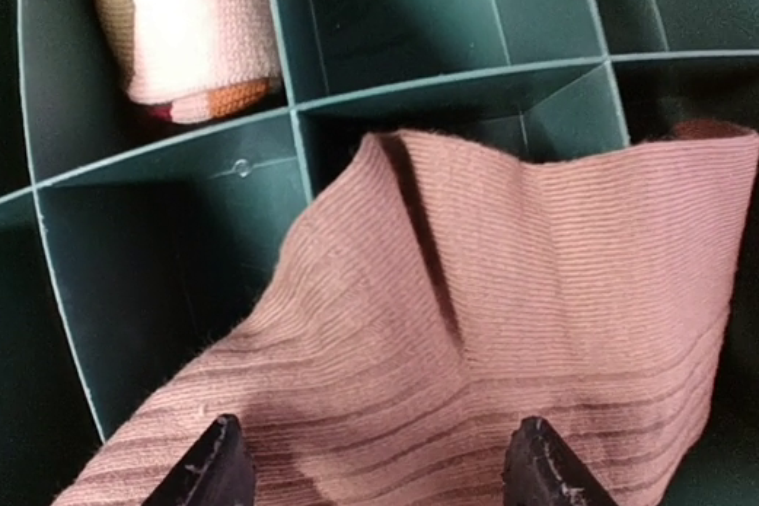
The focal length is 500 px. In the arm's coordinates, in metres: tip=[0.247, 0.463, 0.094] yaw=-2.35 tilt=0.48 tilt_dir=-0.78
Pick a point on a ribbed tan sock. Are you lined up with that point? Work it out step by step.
Ribbed tan sock: pixel (462, 290)
Spot straight below the gripper: (378, 429)
Gap right in the picture ≈ 0.015 m
Gap up in the picture ≈ 0.025 m
Picture right, in the arm's axes = (cos(yaw), sin(yaw)) = (cos(-2.35), sin(-2.35)) = (-0.703, -0.711)
Picture up, in the arm's axes = (-sin(yaw), cos(yaw)) = (0.711, -0.703)
Move = gap right · picture right + gap up · picture up = 0.015 · (-0.703, -0.711) + 0.025 · (0.711, -0.703) = (0.007, -0.028) m
Goal = tip + move = (0.247, 0.463) + (0.007, -0.028) = (0.254, 0.435) m
Distance to move = √(0.007² + (-0.028)²) = 0.029 m
Lined up (within 0.02 m)? 0.029 ≥ 0.02, so no
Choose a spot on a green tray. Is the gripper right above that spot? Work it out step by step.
Green tray: pixel (96, 244)
Spot straight below the gripper: (378, 429)
Gap right in the picture ≈ -0.068 m
Gap up in the picture ≈ 0.034 m
Picture right, in the arm's axes = (cos(yaw), sin(yaw)) = (cos(-2.35), sin(-2.35)) = (-0.703, -0.711)
Picture up, in the arm's axes = (-sin(yaw), cos(yaw)) = (0.711, -0.703)
Move = gap right · picture right + gap up · picture up = -0.068 · (-0.703, -0.711) + 0.034 · (0.711, -0.703) = (0.072, 0.024) m
Goal = tip + move = (0.247, 0.463) + (0.072, 0.024) = (0.319, 0.487) m
Distance to move = √(0.072² + 0.024²) = 0.076 m
Lined up (within 0.02 m)? 0.076 ≥ 0.02, so no
